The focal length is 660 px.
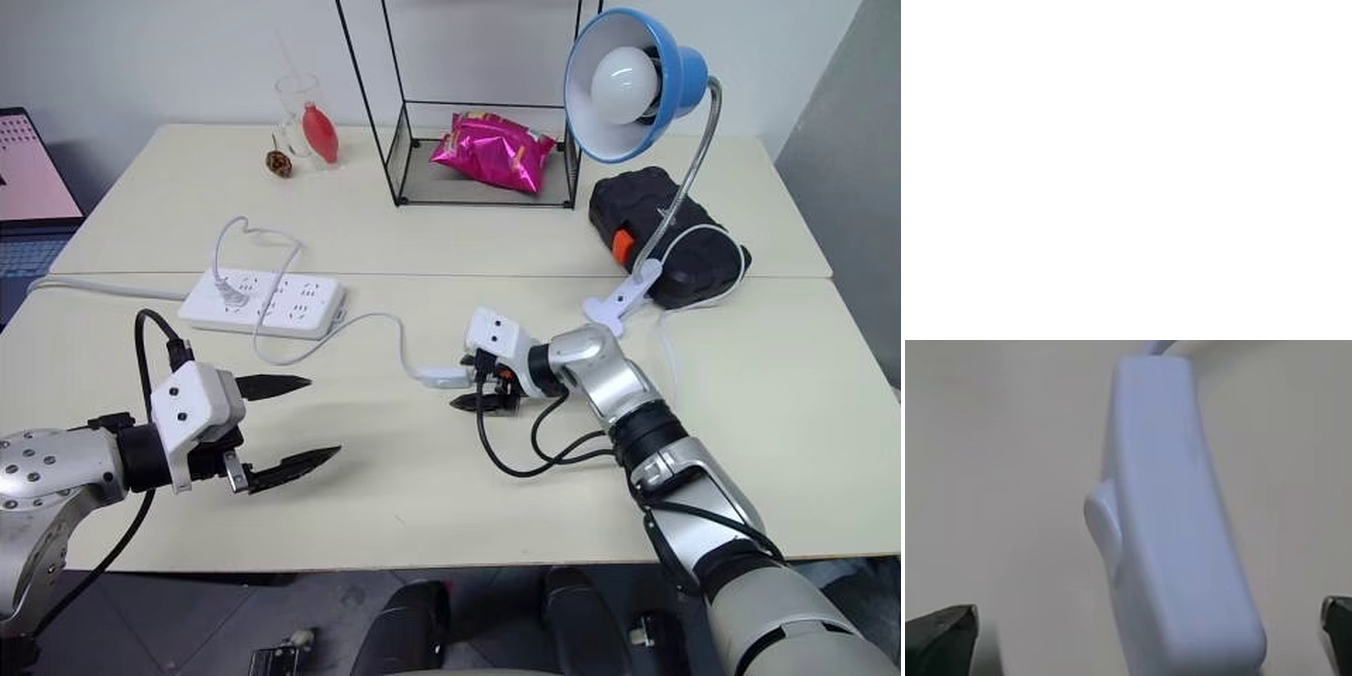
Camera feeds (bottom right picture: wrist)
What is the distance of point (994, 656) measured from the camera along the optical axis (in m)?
0.108

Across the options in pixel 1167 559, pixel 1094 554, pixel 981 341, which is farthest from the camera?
pixel 981 341

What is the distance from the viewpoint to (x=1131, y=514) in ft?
0.323

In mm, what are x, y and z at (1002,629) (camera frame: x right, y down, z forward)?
(-22, 21, 111)

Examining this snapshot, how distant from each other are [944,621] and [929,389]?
7.1cm

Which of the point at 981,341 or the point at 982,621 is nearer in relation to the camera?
the point at 982,621

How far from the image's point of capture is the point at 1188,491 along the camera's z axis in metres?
0.100

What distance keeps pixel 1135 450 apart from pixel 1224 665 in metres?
0.037

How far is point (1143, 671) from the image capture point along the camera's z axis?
0.099 m

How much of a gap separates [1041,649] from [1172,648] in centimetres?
3.1

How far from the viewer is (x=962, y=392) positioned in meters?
0.143

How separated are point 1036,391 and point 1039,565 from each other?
1.72 inches

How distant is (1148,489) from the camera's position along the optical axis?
10.0cm

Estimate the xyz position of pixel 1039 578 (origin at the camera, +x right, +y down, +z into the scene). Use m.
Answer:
(-0.016, 0.013, 0.117)

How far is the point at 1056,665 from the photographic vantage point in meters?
0.108

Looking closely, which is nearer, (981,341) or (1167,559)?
(1167,559)

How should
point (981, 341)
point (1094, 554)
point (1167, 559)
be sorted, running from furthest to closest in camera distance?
point (981, 341), point (1094, 554), point (1167, 559)

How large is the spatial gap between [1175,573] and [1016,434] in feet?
0.191

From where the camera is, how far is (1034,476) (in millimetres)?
130

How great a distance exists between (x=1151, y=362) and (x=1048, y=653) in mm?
53

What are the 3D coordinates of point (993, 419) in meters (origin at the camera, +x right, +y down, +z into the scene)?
(-0.028, -0.018, 0.139)

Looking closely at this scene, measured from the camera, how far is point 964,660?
9.1 cm
